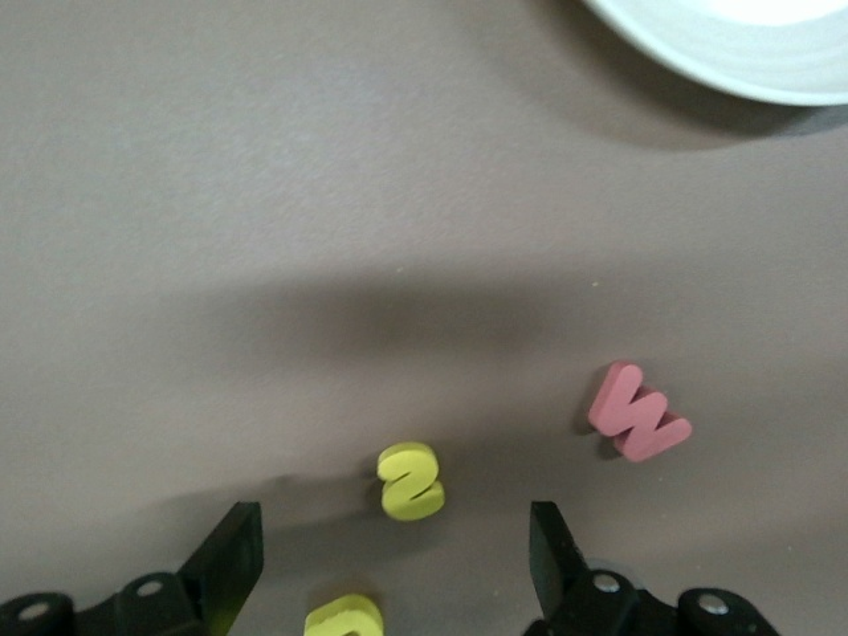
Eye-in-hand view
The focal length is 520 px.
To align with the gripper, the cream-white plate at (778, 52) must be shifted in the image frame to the left.
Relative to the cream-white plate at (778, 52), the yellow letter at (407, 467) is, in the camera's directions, 11 centimetres left, 13 centimetres down and 1 centimetre forward.
